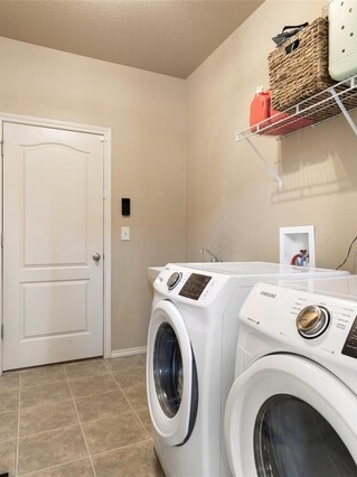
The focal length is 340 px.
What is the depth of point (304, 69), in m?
1.464
